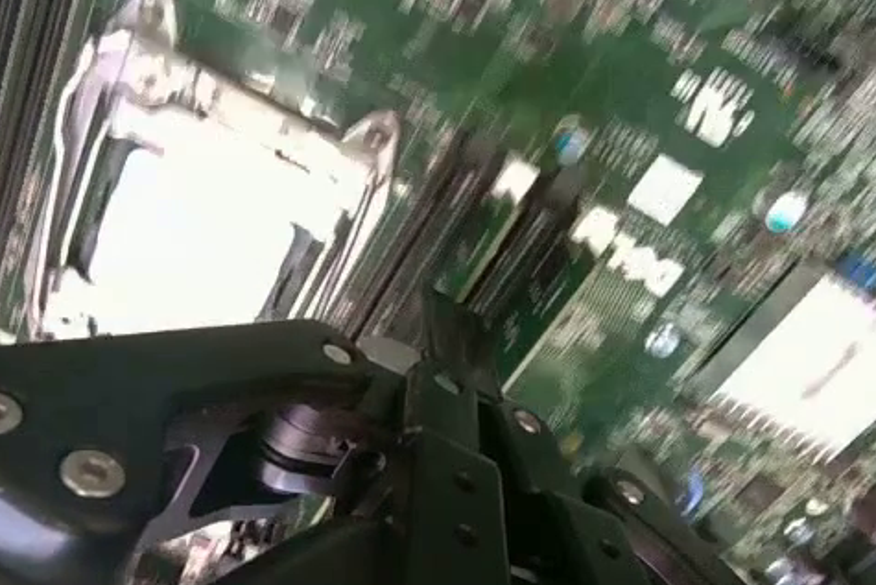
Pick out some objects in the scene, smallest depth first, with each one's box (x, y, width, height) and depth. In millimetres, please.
- black memory slot: [463, 170, 120, 157]; 176 mm
- black memory slot: [343, 131, 142, 209]; 177 mm
- black memory slot: [365, 138, 140, 207]; 194 mm

